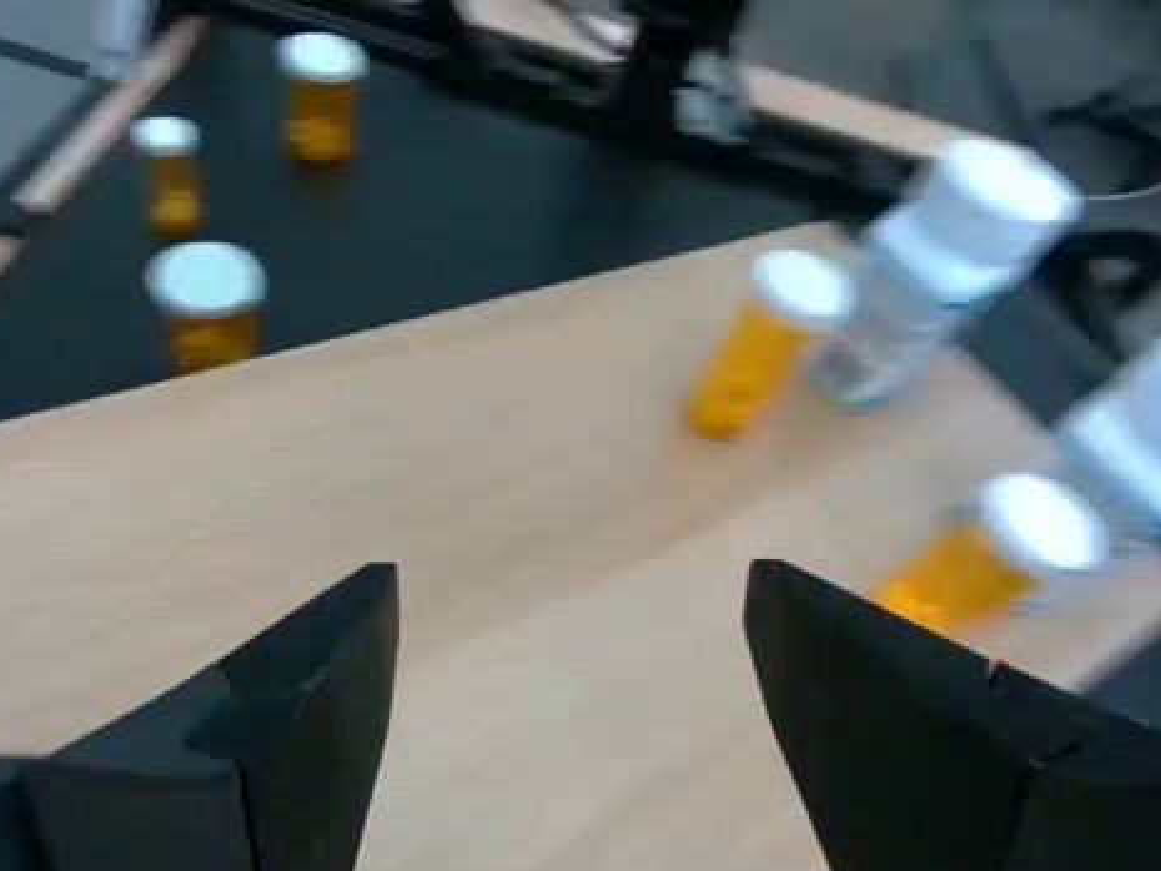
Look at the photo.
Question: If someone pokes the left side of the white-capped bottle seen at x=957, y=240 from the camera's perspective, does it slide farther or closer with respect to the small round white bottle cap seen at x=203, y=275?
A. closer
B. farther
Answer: B

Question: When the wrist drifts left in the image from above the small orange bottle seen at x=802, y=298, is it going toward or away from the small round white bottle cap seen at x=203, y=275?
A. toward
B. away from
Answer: A

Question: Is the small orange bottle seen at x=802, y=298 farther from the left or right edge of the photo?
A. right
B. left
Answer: B

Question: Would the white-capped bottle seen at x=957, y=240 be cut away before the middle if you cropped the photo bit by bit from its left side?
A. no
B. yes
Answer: A

